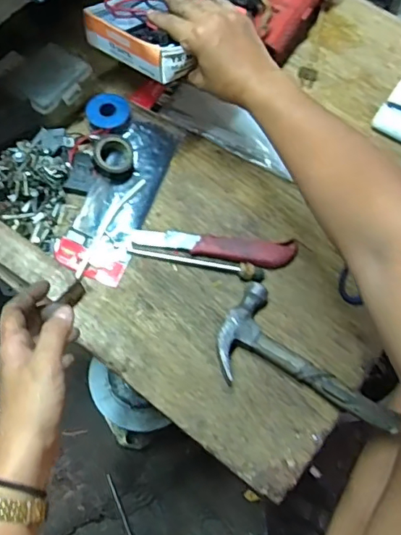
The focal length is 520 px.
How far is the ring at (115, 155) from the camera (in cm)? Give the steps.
Opposite edges: (113, 134), (114, 182)
Actual span across the line of sight: about 5.9 cm
Apparent span = sqrt((114 - 113)^2 + (182 - 134)^2) = 48 px
Distance = focal length * actual span / apparent span = 520 * 5.9 / 48 = 63.9 cm
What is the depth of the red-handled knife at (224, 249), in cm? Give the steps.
Opposite edges: (132, 243), (296, 256)
Actual span across the line of sight: about 19.3 cm
Apparent span = sqrt((296 - 132)^2 + (256 - 243)^2) = 165 px
Distance = focal length * actual span / apparent span = 520 * 19.3 / 165 = 60.8 cm
